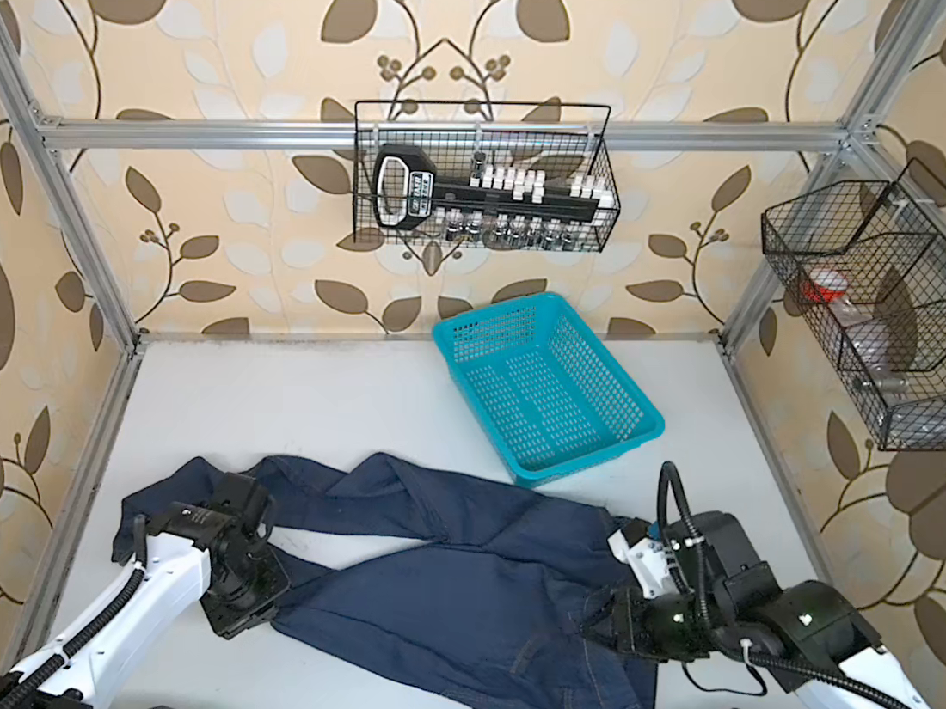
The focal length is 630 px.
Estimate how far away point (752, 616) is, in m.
0.53
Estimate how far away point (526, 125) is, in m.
0.93
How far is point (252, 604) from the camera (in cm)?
73.4
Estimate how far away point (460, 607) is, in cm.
85.8
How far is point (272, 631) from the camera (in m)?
0.82
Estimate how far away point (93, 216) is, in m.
1.07
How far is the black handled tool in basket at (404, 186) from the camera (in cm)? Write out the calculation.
Physical span ~ 11.9 cm
Edges: (404, 142), (404, 229)
Apparent span = 229 - 142 = 87 px
Distance = focal length * physical span / apparent span = 630 * 11.9 / 87 = 86.2 cm
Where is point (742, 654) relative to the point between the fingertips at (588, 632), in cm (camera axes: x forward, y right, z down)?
-20.7, 6.5, -5.7
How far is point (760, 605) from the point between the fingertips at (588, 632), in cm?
24.2
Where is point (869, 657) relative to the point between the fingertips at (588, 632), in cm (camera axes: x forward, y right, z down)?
-25.1, 13.9, -7.1
